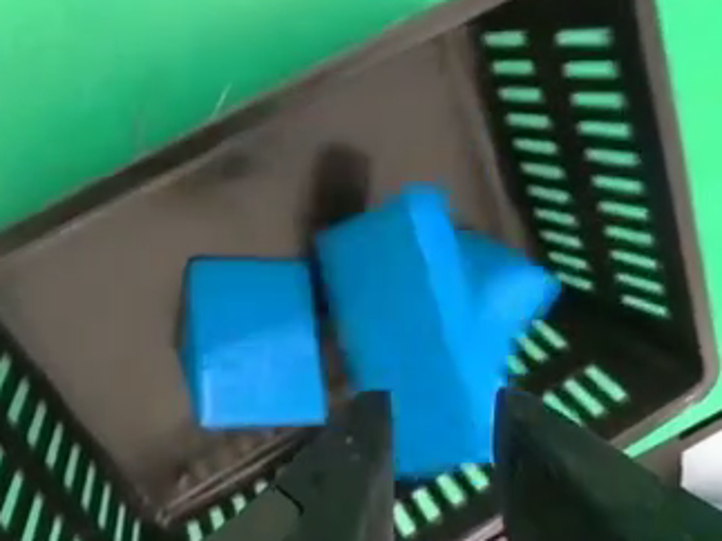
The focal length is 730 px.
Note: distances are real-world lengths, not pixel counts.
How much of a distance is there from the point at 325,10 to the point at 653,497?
0.131m

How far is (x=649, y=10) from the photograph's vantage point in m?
0.133

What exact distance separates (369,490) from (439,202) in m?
0.089

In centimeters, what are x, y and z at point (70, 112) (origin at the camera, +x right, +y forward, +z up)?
(-6.1, 15.3, 3.3)

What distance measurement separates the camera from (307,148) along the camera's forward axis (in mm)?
175

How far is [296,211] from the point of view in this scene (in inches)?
7.06

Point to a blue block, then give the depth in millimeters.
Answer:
(405, 327), 152 millimeters

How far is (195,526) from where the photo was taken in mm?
197

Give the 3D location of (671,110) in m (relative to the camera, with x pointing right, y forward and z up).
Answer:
(0.062, 0.144, 0.032)

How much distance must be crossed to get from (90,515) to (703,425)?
0.209m

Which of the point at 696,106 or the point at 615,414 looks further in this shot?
the point at 696,106

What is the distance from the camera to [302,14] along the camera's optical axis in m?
0.163

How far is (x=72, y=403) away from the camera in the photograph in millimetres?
177

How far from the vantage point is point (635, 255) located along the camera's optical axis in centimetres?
17.2

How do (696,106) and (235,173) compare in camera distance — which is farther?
(696,106)

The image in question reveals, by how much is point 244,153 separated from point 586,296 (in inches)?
3.89

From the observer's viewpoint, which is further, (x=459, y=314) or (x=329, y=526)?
(x=459, y=314)

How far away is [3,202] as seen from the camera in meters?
0.153
